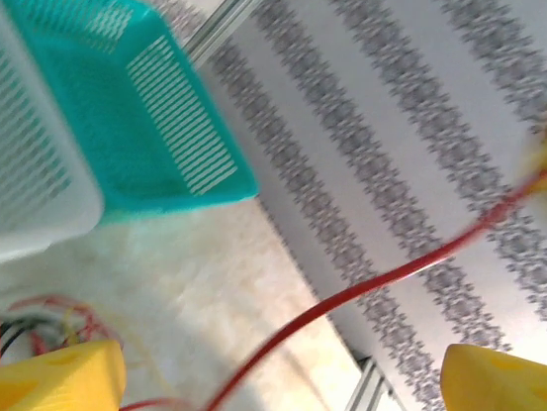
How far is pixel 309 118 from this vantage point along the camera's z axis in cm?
76.1

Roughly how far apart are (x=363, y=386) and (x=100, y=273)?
0.506 meters

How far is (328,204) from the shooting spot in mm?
764

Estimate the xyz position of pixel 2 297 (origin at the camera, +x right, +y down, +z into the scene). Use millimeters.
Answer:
(-232, 79, 331)

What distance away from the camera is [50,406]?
66 millimetres

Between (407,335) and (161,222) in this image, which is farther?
(407,335)

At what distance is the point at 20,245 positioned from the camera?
259mm

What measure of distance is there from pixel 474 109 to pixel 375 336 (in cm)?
44.8

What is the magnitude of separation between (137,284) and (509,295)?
58.8cm

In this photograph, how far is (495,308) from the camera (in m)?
0.649

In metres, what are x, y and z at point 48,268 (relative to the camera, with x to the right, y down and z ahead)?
(-0.217, 0.061, 0.375)

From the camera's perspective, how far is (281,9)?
757 mm

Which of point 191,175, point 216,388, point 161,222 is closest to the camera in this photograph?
point 216,388

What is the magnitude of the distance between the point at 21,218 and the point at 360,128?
0.556m

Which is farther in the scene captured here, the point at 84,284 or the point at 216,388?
the point at 216,388

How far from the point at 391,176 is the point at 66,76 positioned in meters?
0.534

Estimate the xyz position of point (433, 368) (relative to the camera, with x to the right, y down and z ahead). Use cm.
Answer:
(29.9, 30.5, 70.7)

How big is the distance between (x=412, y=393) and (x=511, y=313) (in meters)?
0.243

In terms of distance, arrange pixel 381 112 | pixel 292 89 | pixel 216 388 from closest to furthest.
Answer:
pixel 216 388
pixel 381 112
pixel 292 89

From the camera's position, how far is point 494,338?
0.655m

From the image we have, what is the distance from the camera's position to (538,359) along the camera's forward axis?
0.627 m

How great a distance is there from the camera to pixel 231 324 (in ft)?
1.711
